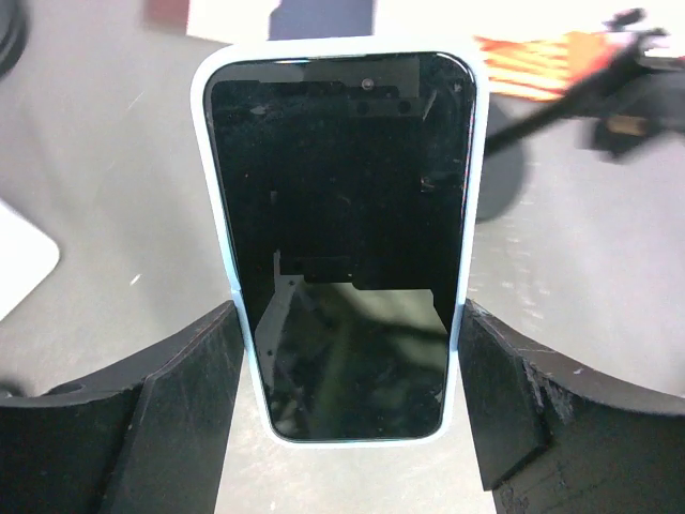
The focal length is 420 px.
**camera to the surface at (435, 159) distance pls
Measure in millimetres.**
110 millimetres

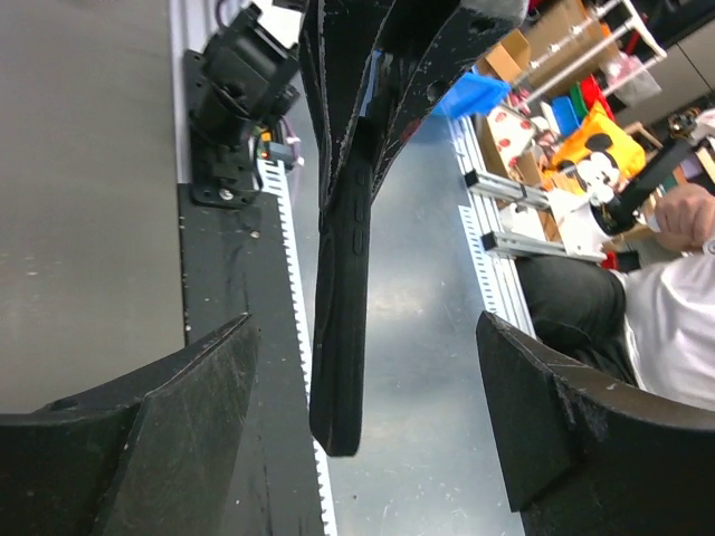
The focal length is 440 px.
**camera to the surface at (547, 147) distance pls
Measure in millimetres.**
2892 millimetres

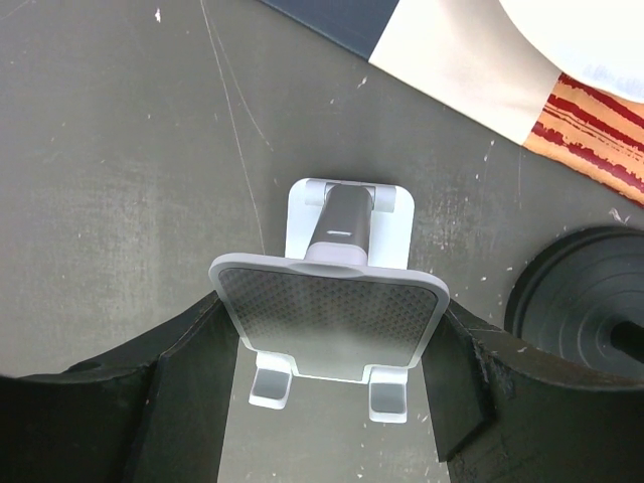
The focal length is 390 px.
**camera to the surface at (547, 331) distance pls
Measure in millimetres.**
216 millimetres

